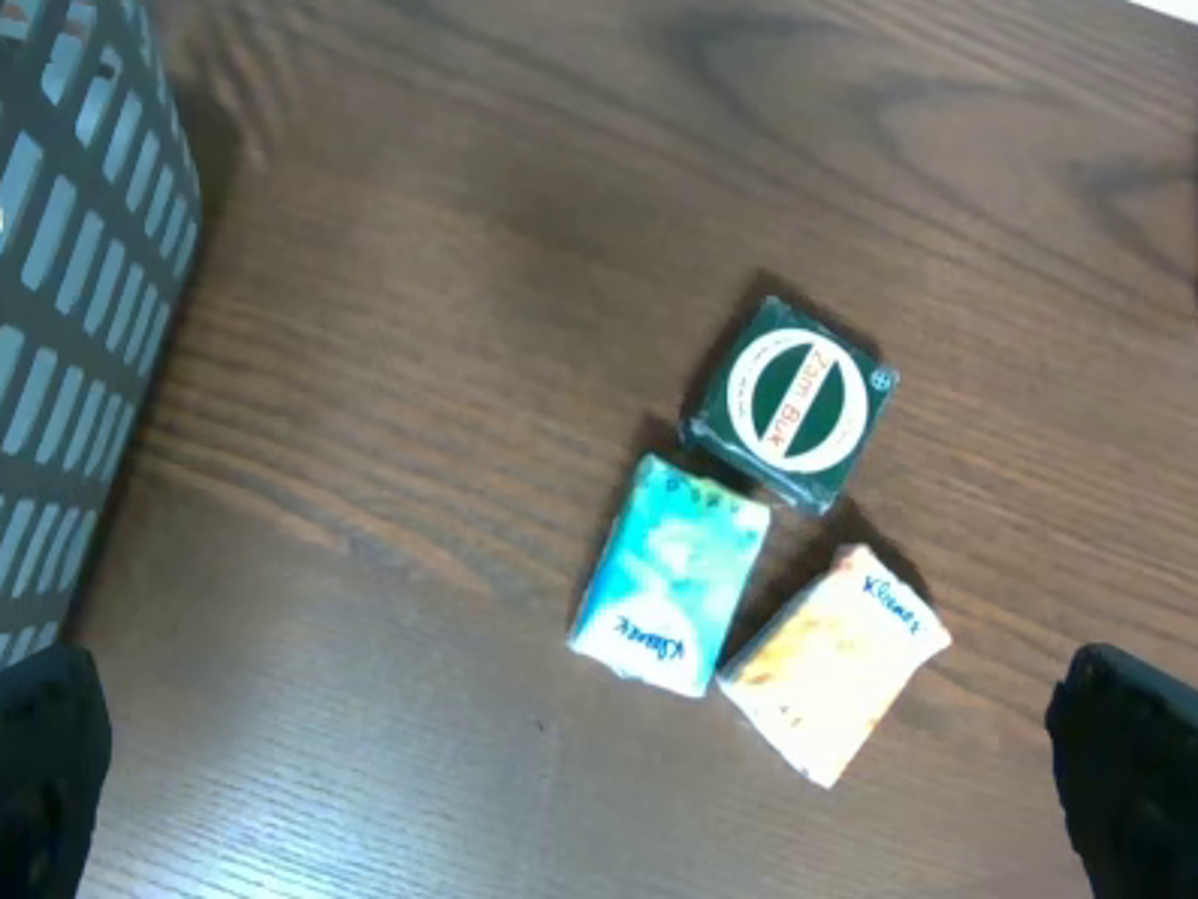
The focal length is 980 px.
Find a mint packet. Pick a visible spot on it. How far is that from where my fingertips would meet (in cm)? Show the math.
Where the fingertips would meet: pixel (562, 703), depth ≈ 9.5 cm
Mint packet: pixel (689, 532), depth ≈ 35.5 cm
Ahead = object depth − fingertip depth = 35.5 − 9.5 = 26.0 cm
Right of the fingertips ≈ 4.3 cm
Down from the fingertips ≈ 3.0 cm
Straight-line distance = √(ahead² + right² + down²) = √(26.0² + 4.3² + 3.0²) = 26.5 cm
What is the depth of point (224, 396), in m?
0.381
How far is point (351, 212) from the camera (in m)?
0.404
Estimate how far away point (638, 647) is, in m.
0.349
